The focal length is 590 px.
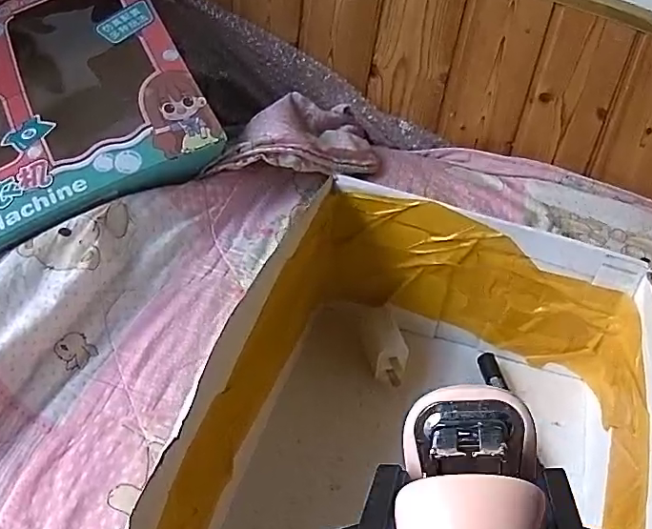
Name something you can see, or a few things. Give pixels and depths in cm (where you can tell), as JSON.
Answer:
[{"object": "white cardboard box", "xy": [647, 353], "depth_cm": 30.6}, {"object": "black marker", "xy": [490, 371]}, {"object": "small white plug", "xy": [387, 353], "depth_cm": 39.9}, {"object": "pink shaver", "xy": [464, 525], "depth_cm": 8.2}]

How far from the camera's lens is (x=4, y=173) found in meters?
0.457

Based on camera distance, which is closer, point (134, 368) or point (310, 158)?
point (134, 368)

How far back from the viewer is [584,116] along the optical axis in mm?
600

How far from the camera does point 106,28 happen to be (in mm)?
547

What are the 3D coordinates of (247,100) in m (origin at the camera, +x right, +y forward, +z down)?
(-0.101, 0.687, -0.196)

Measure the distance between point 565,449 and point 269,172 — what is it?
38.5cm

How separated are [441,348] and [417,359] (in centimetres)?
2.4

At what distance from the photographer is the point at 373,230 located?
1.326 ft

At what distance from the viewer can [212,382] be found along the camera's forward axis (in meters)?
0.278

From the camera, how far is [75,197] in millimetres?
461

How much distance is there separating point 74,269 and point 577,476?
405mm

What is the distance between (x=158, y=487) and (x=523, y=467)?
17.3 centimetres

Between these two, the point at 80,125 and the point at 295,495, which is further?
the point at 80,125

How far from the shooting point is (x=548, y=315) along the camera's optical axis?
0.396m

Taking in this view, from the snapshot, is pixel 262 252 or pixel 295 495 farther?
pixel 262 252

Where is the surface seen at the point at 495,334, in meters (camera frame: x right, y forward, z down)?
(0.126, 0.424, 0.052)

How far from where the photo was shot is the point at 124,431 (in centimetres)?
37.1
